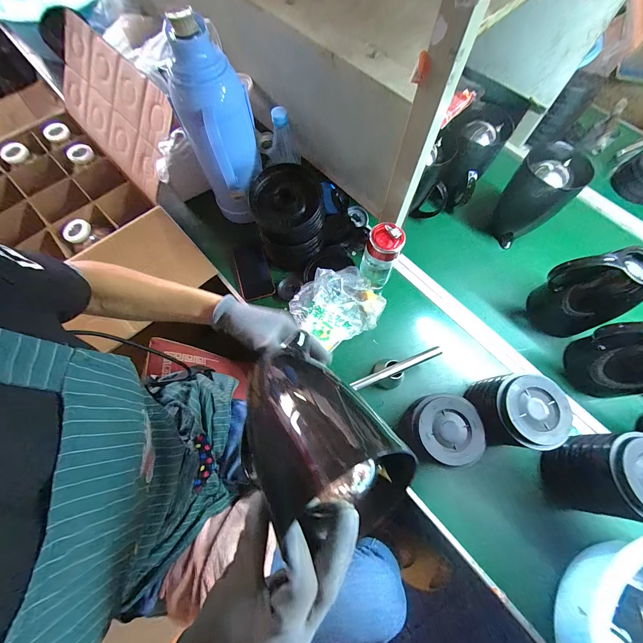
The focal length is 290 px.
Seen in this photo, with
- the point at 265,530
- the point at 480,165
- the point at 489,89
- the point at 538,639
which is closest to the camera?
the point at 265,530

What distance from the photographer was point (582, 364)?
592mm

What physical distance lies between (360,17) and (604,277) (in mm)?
672

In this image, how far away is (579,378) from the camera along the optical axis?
0.606 meters

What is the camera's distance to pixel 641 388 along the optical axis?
0.519 metres

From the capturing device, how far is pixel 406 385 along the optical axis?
23.72 inches

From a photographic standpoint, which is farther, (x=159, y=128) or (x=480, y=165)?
(x=480, y=165)

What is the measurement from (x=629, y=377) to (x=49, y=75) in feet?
5.716

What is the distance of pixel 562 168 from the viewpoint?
0.618 meters

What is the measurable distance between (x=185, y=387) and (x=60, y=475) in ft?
0.837

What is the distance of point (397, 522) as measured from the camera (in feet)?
2.690

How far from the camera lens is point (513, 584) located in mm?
501

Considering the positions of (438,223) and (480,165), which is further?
(438,223)

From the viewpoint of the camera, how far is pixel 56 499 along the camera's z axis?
255 mm

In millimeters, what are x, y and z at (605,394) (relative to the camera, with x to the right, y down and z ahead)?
(575, 148, 583)

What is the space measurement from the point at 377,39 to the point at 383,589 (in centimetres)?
88.4

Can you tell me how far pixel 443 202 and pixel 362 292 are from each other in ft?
1.070

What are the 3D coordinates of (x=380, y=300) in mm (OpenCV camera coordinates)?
(122, -43, 597)

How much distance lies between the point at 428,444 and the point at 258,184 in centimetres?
57.2

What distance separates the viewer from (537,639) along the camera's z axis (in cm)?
45.7

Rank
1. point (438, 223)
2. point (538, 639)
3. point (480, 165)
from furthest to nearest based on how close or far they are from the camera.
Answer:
point (438, 223) → point (480, 165) → point (538, 639)

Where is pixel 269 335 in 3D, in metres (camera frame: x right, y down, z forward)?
(-0.073, 0.020, 0.400)
